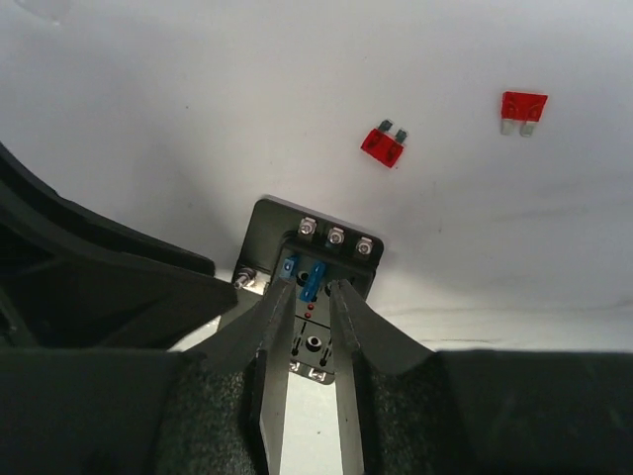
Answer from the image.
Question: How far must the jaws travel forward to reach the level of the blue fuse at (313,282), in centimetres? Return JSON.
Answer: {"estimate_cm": 2.4}

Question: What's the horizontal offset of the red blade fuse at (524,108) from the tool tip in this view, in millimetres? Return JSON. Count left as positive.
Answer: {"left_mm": -103}

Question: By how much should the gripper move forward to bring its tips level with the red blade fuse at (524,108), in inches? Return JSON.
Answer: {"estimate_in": 3.3}

